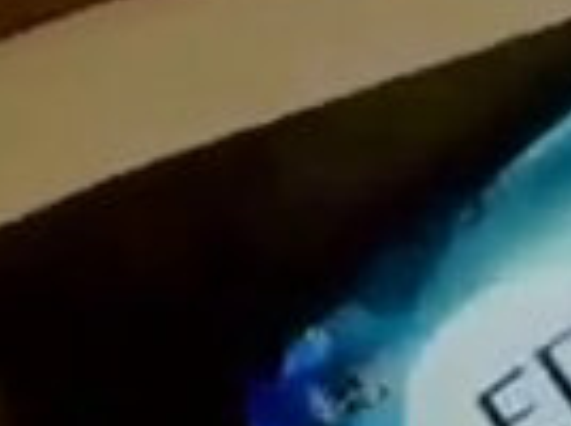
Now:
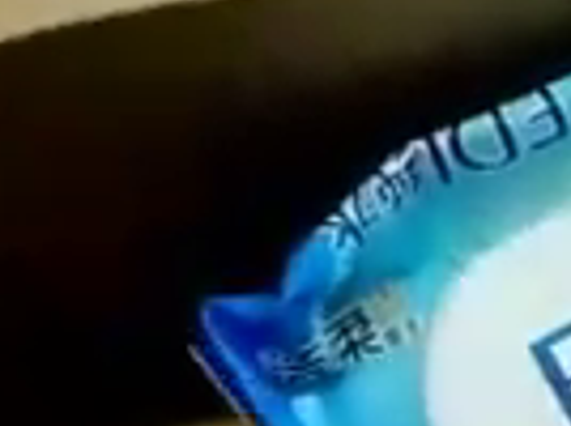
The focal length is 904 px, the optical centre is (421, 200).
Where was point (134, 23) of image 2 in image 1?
[154, 170]
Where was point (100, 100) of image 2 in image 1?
[137, 235]
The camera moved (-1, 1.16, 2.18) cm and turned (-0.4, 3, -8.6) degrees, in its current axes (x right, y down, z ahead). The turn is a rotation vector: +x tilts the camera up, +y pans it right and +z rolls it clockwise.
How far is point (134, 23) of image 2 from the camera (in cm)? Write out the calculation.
In image 1: (154, 170)
Lens distortion: too large to triangulate
Depth by eye ≈ 11.9 cm
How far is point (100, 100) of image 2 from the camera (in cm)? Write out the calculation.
In image 1: (137, 235)
Lens distortion: too large to triangulate
Depth by eye ≈ 12.5 cm
